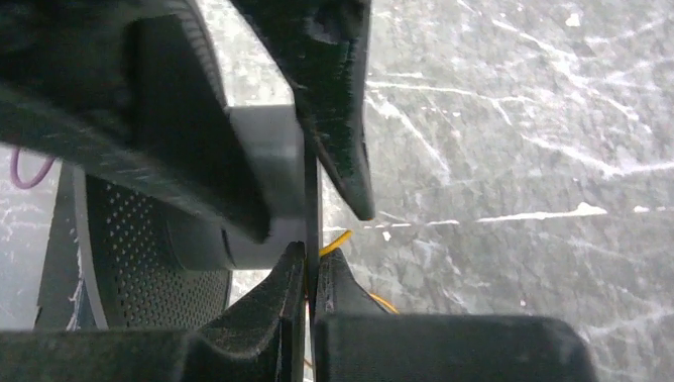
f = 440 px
How much distance separates the camera from the spot at pixel (652,29) in millimeters? A rough figure will do. Number only.
=> 381
Of the spot at pixel (77,20) and the spot at pixel (115,186), which is a longer way from the camera?
=> spot at pixel (115,186)
Camera-to-spot at pixel (50,142) range in millimeters? A rough figure will do. Number only.
=> 78
How far do you reckon the spot at pixel (115,186) is from the spot at pixel (523,71) in millimeters? A rough figure will do. Number only.
=> 371
Is it the case that the spot at pixel (526,44) lies farther from the camera than the spot at pixel (29,197)?
=> no
